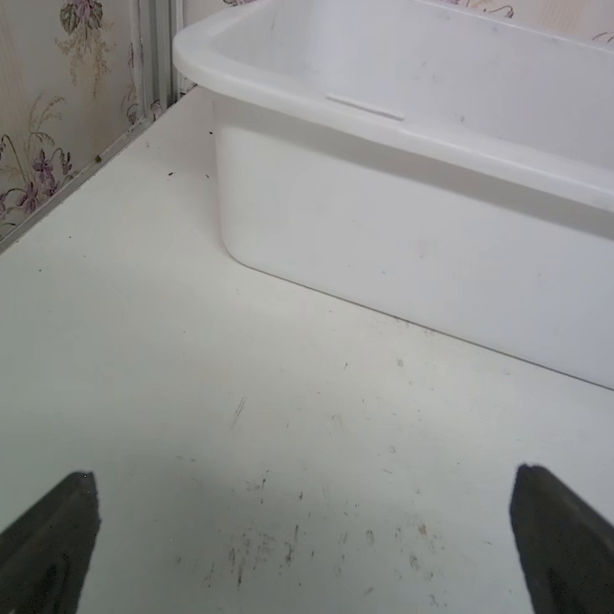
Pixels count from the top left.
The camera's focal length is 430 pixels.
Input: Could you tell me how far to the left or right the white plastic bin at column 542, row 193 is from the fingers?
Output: 0.112 meters to the right
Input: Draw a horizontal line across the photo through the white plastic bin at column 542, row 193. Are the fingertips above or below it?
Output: below
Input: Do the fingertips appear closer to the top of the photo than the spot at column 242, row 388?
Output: no
